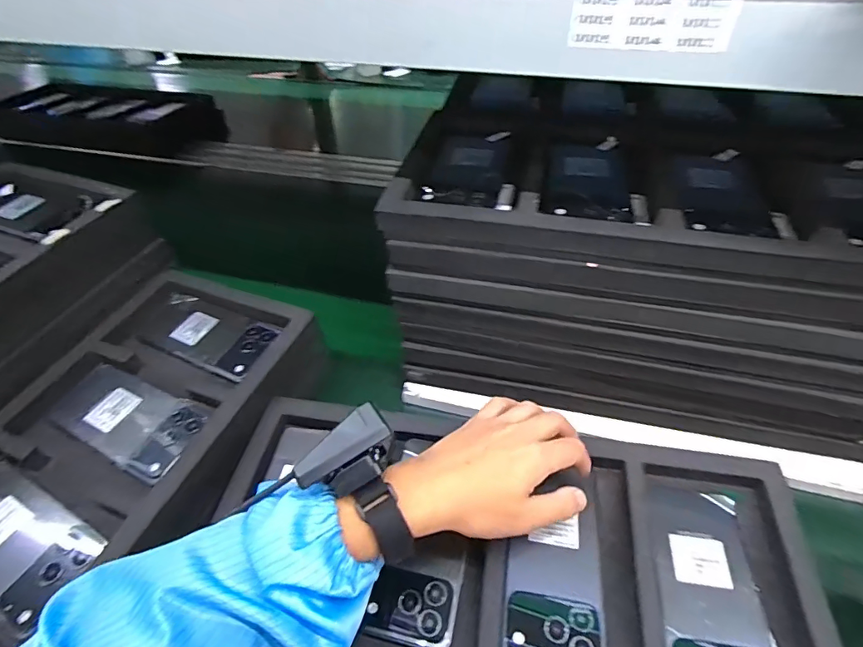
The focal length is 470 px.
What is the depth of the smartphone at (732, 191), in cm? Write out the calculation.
Opposite edges: (676, 157), (778, 237)
Real size across the line of sight ~ 11.8 cm
Size in pixels = sqrt((778 - 676)**2 + (237 - 157)**2) = 130 px
Depth = focal length * real size / size in pixels = 470 * 11.8 / 130 = 42.7 cm
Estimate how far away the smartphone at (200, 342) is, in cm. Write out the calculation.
Opposite edges: (151, 310), (266, 350)
Real size across the line of sight ~ 14.0 cm
Size in pixels = sqrt((266 - 151)**2 + (350 - 310)**2) = 122 px
Depth = focal length * real size / size in pixels = 470 * 14.0 / 122 = 53.9 cm
